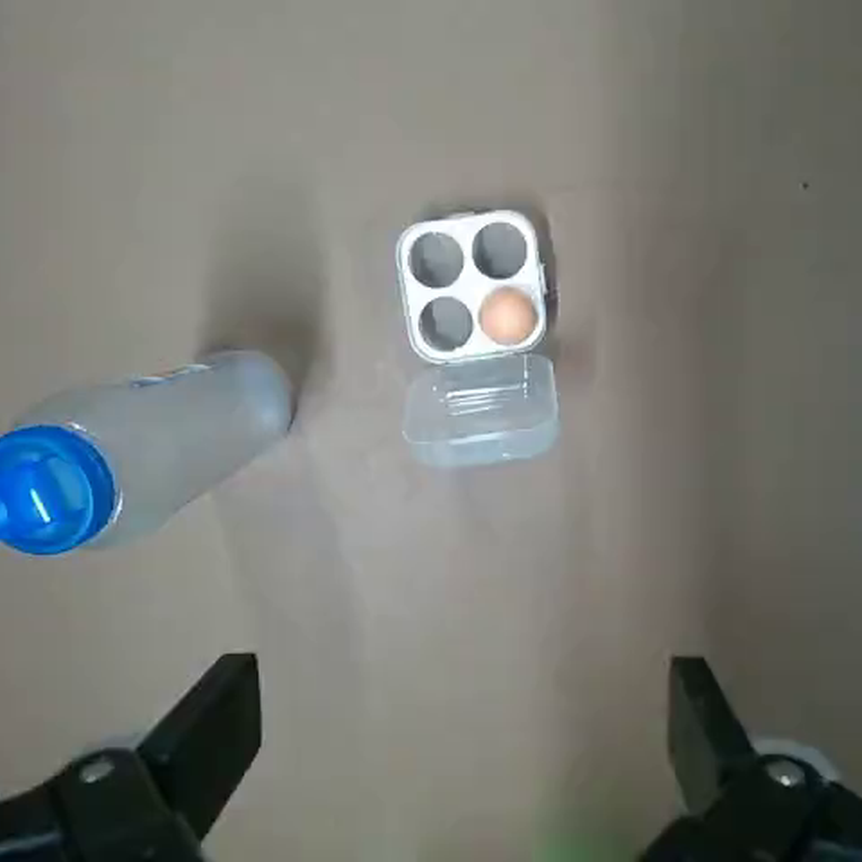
gripper line to the egg box located at <485, 408>, vertical (wrist cam) (millimeters; positive means down): -27
gripper line to the bottle located at <101, 462>, vertical (wrist cam) (millimeters; positive means down): -17
approach-axis distance from fingertips to the egg box located at <485, 408> (millimeters): 379
gripper lateral delta to the bottle located at <101, 462> (millimeters; count left as positive): +193
fingertips to the bottle located at <101, 462> along approach axis (millimeters): 184
